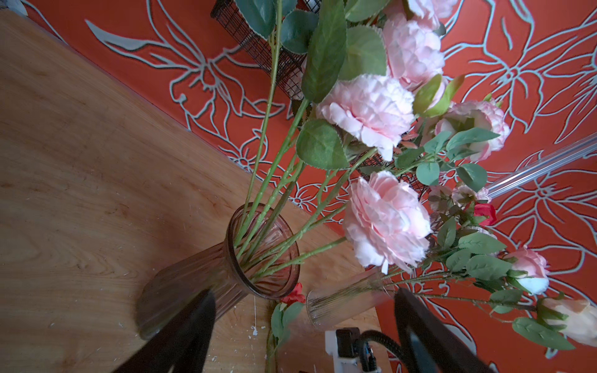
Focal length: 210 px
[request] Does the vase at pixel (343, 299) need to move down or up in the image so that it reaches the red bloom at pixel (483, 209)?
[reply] Up.
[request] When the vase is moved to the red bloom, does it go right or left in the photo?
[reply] Right.
